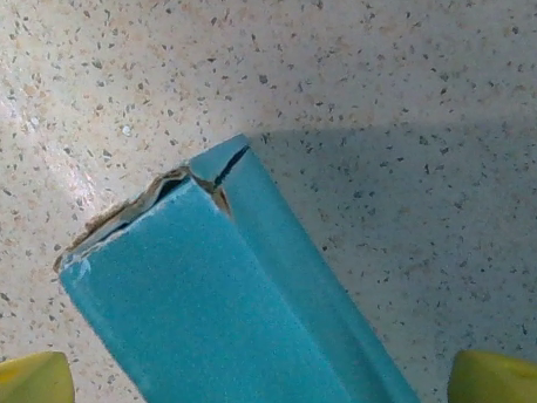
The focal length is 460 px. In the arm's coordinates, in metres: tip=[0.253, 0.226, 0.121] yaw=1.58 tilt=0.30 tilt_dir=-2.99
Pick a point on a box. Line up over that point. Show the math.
Box: pixel (251, 350)
Going straight down, the gripper lands at: (259, 374)
Error right in the image ≈ 0.000 m
Error up in the image ≈ 0.015 m
Image right, in the arm's axes = (cos(yaw), sin(yaw)) = (cos(1.58), sin(1.58)) = (-0.009, 1.000)
Image up, in the arm's axes = (-sin(yaw), cos(yaw)) = (-1.000, -0.009)
Move = error right × image right + error up × image up = 0.000 × (-0.009, 1.000) + 0.015 × (-1.000, -0.009) = (-0.015, 0.000) m
New position = tip + move = (0.253, 0.226) + (-0.015, 0.000) = (0.238, 0.226) m
Length of the move = √((-0.015)² + 0.000²) = 0.015 m
Lined up before moving (within 0.02 m)? 0.015 < 0.02, so yes
